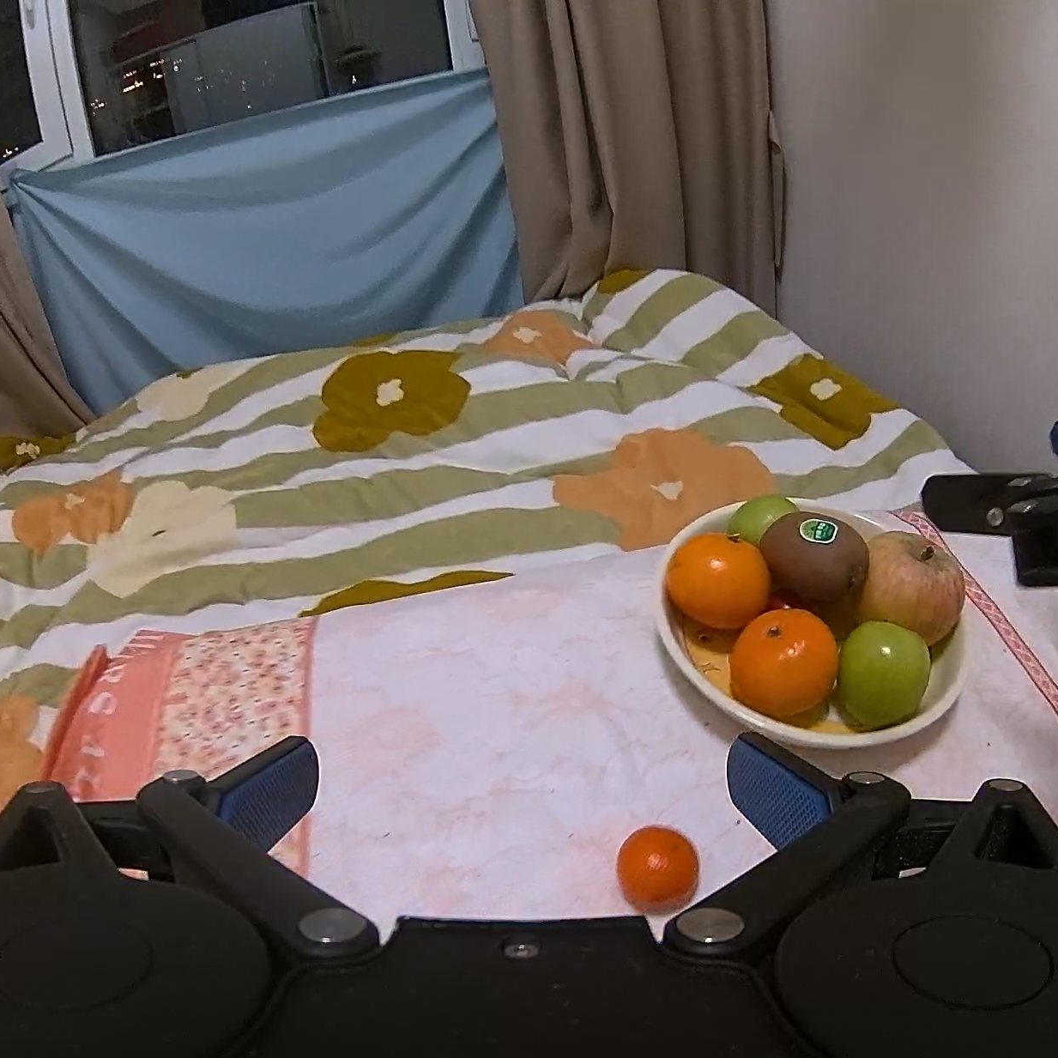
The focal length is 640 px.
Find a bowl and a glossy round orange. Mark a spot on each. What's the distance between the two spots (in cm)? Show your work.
Bowl: at (678, 641), depth ≈ 35.2 cm
Glossy round orange: at (716, 575), depth ≈ 34.2 cm
Difference across the image ≈ 4.1 cm
Depth difference = 35.2 - 34.2 = 1.0 cm
Total distance = √(difference across the image² + depth difference²) = √(4.1² + 1.0²) = 4.2 cm
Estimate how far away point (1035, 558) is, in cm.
11.9
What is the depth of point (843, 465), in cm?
79.0
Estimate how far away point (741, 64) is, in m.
0.99
